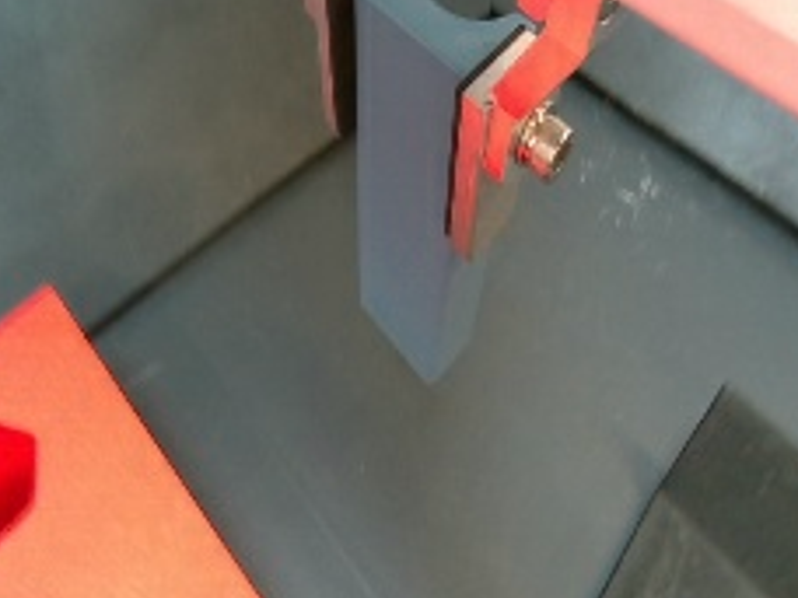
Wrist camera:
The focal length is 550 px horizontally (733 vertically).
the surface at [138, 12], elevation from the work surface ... 7.1 centimetres
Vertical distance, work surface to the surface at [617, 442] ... 0.0 centimetres
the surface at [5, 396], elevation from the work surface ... 5.0 centimetres
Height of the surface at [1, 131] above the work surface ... 6.2 centimetres
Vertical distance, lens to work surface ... 21.5 centimetres
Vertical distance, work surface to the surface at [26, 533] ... 5.0 centimetres
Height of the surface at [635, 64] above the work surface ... 2.2 centimetres
